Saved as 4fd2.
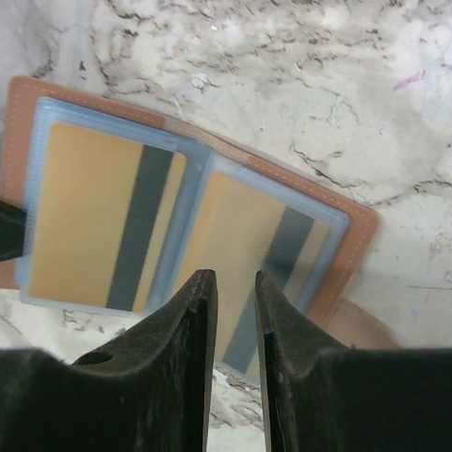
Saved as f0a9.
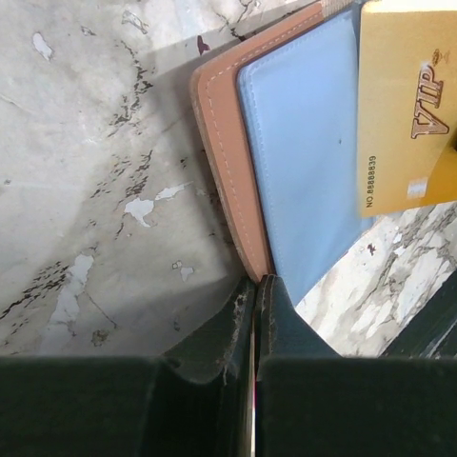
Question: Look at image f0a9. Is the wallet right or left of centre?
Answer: Right.

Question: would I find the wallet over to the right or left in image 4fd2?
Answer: Left.

